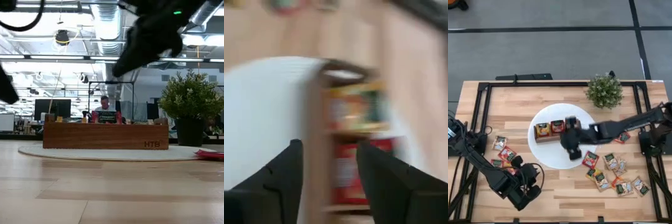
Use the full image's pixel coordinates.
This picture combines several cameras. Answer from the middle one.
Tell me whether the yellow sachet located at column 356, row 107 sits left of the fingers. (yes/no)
No
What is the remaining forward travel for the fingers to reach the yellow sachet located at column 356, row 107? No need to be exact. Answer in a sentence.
Looking down the gripper's axis, the fingertips are behind the yellow sachet located at column 356, row 107 by 13 centimeters.
